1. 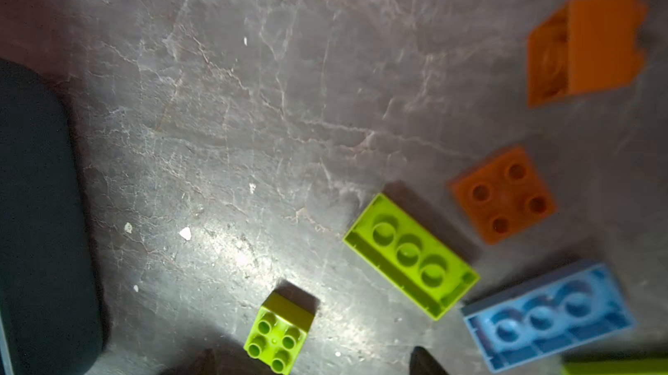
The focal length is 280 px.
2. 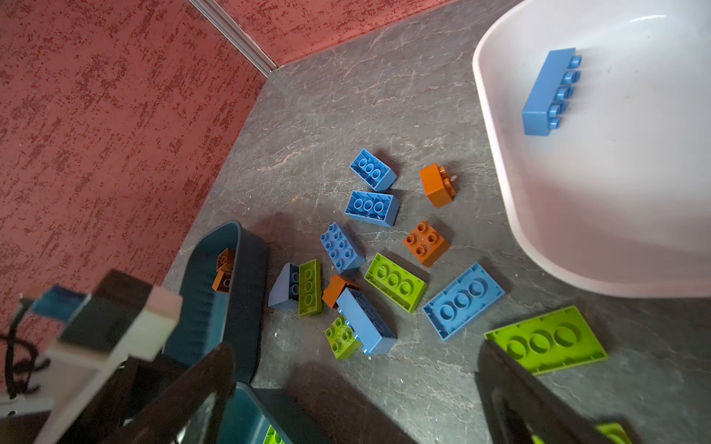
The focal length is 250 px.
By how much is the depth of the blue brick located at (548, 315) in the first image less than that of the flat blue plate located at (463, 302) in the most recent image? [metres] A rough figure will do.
0.08

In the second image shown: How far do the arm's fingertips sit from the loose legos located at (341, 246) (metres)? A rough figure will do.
0.22

